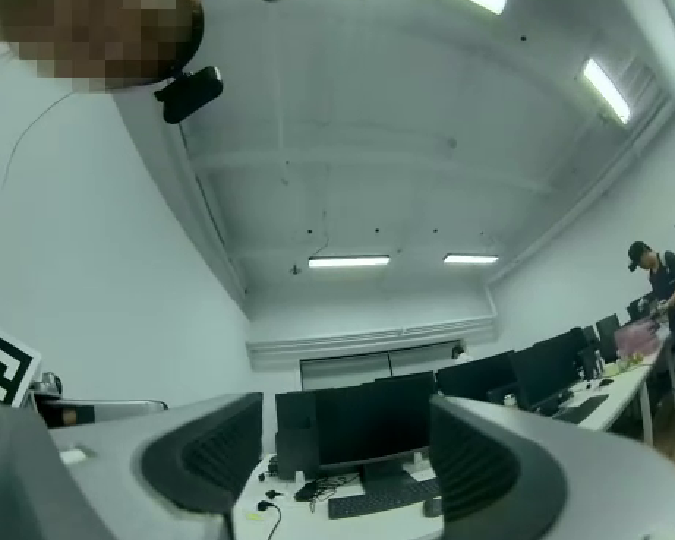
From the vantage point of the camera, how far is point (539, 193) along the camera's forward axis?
286.8 centimetres

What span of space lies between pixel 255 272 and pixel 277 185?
70.43 inches

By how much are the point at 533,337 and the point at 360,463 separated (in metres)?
4.436

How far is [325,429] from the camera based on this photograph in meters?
0.749

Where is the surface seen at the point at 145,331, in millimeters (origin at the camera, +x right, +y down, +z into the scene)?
(-1157, 347, 1060)

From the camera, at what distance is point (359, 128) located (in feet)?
7.061

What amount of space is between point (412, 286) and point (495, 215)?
6.701 ft

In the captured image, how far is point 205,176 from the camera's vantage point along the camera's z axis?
2334 mm

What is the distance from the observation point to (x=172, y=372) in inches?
48.97

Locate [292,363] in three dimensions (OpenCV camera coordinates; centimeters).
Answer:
(-80.4, 163.6, 364.0)

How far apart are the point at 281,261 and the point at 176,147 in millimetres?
2270

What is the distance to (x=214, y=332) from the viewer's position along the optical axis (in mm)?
2131

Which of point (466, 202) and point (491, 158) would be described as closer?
point (491, 158)

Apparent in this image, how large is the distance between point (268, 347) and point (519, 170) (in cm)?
482.4

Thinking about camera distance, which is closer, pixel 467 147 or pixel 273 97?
pixel 273 97

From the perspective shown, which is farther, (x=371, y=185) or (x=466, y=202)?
(x=466, y=202)

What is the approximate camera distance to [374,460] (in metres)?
0.686

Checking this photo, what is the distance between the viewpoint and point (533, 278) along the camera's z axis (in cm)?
335.9

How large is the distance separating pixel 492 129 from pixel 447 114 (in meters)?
0.666

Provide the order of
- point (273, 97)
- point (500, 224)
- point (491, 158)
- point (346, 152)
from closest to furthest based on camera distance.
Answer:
1. point (273, 97)
2. point (346, 152)
3. point (491, 158)
4. point (500, 224)

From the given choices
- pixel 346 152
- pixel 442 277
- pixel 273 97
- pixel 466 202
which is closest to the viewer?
pixel 273 97

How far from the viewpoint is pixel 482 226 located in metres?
3.492

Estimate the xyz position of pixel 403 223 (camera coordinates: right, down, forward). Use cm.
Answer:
(101.2, -73.2, 333.2)
